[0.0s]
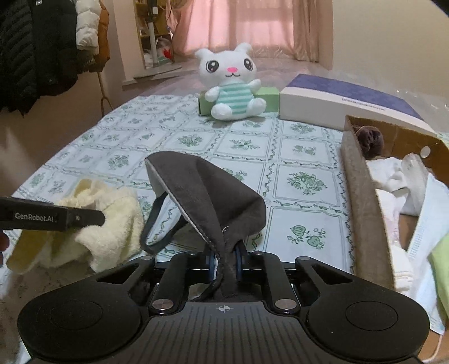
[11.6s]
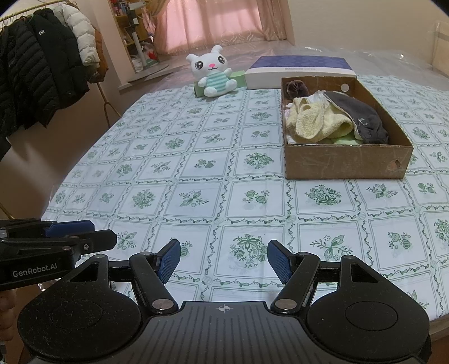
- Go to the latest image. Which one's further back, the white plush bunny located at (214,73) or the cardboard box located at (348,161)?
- The white plush bunny is further away.
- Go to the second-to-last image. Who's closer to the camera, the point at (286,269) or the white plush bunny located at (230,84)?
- That would be the point at (286,269).
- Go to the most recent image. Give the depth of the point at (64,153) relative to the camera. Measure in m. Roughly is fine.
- The point at (64,153) sits about 1.19 m away.
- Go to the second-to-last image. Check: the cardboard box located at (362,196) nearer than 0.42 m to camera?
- Yes
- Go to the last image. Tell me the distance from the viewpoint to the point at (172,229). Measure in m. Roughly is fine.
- Roughly 0.31 m.
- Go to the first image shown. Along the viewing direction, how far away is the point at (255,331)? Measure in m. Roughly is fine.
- Close to 0.05 m.
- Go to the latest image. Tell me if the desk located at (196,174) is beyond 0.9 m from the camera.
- No
